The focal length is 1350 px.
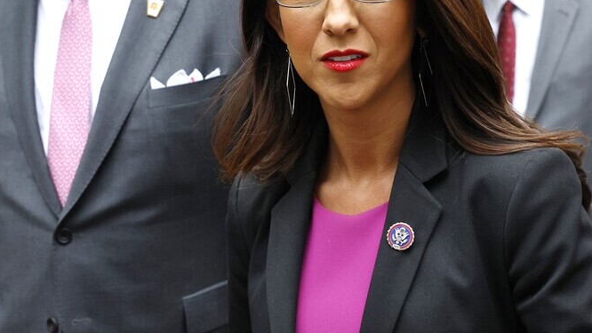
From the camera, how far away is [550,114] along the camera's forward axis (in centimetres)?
413

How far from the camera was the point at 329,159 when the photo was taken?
244 cm

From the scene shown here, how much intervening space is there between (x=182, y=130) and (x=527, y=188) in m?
1.18

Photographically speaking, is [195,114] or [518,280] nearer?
[518,280]

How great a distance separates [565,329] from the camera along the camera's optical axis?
202 centimetres

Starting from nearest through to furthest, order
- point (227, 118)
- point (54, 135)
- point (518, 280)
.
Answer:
point (518, 280) < point (227, 118) < point (54, 135)

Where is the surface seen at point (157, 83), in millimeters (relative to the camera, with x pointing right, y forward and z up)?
(-315, 3077, 190)

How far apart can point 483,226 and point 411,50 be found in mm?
360

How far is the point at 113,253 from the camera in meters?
3.05

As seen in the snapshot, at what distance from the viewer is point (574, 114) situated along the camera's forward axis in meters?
4.16

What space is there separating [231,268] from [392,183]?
390 mm

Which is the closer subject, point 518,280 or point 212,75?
point 518,280

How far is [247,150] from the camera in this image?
2505mm

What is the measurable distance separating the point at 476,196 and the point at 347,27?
1.14 feet

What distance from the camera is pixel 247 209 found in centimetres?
245

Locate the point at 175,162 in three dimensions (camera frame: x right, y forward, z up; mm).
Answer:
(-272, 3052, 8)

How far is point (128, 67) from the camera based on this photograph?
3.08 meters

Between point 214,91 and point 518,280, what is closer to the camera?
point 518,280

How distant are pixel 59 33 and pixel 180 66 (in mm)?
324

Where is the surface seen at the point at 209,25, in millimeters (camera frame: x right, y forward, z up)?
(-205, 3197, 335)

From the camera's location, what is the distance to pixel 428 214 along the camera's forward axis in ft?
7.04

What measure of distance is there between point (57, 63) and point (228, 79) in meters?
0.42

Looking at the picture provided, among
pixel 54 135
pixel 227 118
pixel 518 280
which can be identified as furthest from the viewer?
pixel 54 135
